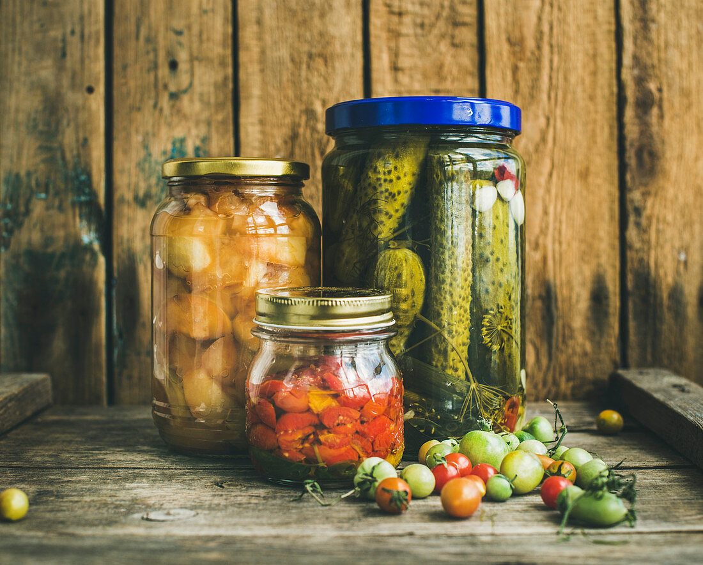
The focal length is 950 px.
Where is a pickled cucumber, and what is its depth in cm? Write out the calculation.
Position in the image: (450, 265)
Edge pixels: (444, 156), (448, 375)
Span in the image = sqrt((448 - 444)**2 + (375 - 156)**2) = 219 px
Physical span ~ 12.2 cm
Distance from the camera = focal length * physical span / span in the image = 950 * 12.2 / 219 = 52.9 cm
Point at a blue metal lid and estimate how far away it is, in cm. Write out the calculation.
Position in the image: (423, 113)
Edge pixels: (326, 113), (519, 112)
Span in the image = sqrt((519 - 326)**2 + (113 - 112)**2) = 193 px
Physical span ~ 10.7 cm
Distance from the camera = focal length * physical span / span in the image = 950 * 10.7 / 193 = 52.7 cm
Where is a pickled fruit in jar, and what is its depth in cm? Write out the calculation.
Position in the image: (219, 295)
Edge pixels: (183, 449), (257, 165)
Span in the image = sqrt((257 - 183)**2 + (449 - 165)**2) = 293 px
Physical span ~ 16.6 cm
Distance from the camera = focal length * physical span / span in the image = 950 * 16.6 / 293 = 53.8 cm
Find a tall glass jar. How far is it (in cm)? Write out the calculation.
Position in the image: (434, 248)
Edge pixels: (403, 99), (477, 428)
Span in the image = sqrt((477 - 403)**2 + (428 - 99)**2) = 337 px
Physical span ~ 18.9 cm
Distance from the camera = focal length * physical span / span in the image = 950 * 18.9 / 337 = 53.3 cm
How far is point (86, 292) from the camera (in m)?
0.693
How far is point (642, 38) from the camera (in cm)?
69.0
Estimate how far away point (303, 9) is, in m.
0.681
